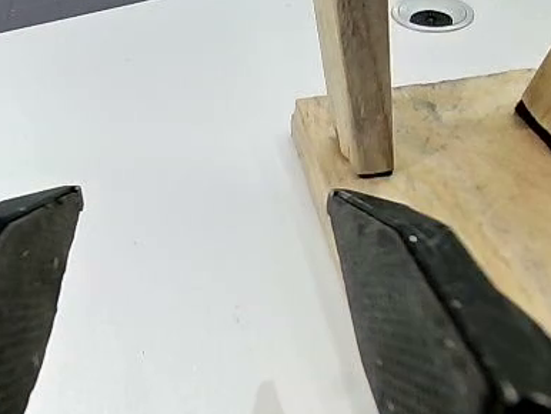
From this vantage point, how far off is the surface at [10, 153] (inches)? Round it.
10
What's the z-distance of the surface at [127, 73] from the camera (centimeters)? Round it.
31
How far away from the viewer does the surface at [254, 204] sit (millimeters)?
230
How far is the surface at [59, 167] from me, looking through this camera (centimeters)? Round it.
25
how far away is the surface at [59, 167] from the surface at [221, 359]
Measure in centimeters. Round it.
16
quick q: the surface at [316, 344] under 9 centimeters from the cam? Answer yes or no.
no
